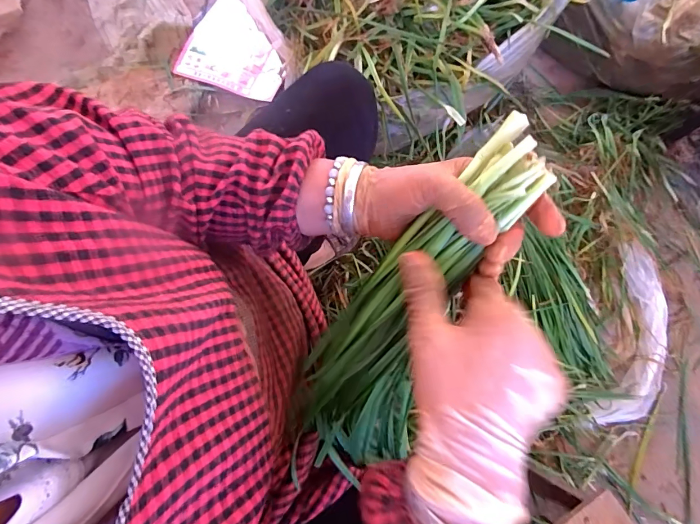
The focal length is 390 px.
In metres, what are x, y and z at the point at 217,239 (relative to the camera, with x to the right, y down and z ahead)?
(-0.125, -0.021, 0.363)

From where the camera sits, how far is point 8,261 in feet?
0.573

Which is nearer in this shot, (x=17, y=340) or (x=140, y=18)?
(x=17, y=340)

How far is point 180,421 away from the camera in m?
0.216

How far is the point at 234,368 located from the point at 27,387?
0.397 feet

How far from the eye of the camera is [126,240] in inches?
9.05

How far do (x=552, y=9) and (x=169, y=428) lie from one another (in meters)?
0.794

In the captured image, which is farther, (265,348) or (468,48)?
(468,48)

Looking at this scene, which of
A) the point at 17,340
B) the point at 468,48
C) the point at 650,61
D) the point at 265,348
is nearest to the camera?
the point at 17,340

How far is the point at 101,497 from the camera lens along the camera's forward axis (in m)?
0.186

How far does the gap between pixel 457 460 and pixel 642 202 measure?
104.0 cm

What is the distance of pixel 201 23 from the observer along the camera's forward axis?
1082mm

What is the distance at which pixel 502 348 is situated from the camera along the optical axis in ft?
0.743

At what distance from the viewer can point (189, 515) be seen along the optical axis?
0.209 m

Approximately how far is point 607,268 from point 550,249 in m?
0.181

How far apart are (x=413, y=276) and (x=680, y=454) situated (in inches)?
38.38

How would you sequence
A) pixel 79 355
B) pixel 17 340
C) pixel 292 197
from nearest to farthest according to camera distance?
1. pixel 17 340
2. pixel 79 355
3. pixel 292 197

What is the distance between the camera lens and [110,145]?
0.873 feet

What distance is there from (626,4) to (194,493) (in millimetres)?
1079

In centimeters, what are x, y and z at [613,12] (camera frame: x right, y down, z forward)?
(55.0, -52.2, 80.7)

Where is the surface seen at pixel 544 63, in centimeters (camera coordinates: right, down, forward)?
(53.9, -55.2, 106.9)

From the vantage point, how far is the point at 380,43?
1.969 feet
